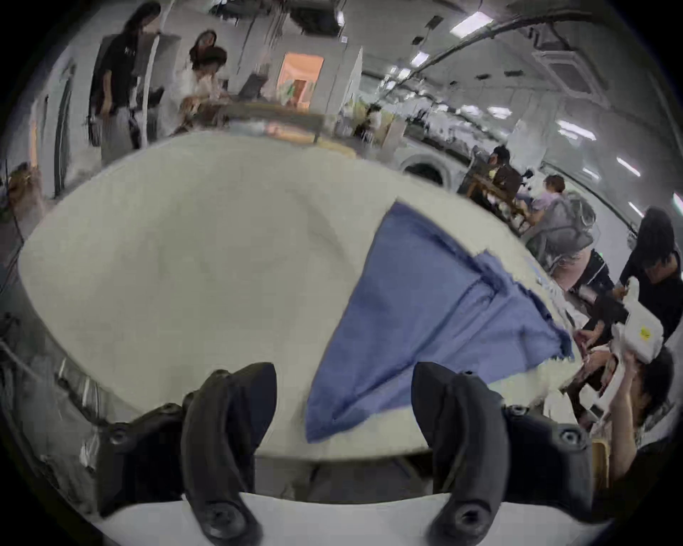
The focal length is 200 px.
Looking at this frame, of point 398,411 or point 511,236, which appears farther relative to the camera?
point 511,236

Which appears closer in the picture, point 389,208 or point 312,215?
point 312,215

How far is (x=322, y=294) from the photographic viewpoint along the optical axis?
0.766 ft

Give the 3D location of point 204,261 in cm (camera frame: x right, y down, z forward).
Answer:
(-16.9, -1.5, 21.2)

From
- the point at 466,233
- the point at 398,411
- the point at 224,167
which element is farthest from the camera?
the point at 466,233

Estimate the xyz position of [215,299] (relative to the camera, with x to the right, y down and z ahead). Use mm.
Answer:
(-135, 27, 188)

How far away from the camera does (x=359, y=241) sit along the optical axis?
13.13 inches

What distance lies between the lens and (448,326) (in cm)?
25.5

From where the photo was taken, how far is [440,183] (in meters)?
1.327

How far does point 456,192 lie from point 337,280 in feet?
5.147

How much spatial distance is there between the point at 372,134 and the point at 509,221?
5.095 metres

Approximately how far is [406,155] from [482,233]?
0.856m

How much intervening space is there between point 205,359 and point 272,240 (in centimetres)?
17.9

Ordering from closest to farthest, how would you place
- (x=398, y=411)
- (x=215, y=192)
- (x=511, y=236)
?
(x=398, y=411)
(x=215, y=192)
(x=511, y=236)

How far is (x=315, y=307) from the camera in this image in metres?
0.220

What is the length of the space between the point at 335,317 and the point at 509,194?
1826 millimetres

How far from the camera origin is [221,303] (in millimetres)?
187

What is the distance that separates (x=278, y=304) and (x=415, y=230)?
0.327 m

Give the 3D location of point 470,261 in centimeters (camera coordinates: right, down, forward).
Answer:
(27.6, -2.6, 37.7)

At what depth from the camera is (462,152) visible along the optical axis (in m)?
1.126

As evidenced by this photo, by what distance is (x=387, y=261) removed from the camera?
313mm

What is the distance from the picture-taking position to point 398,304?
256mm

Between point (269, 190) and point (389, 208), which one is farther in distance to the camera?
point (389, 208)
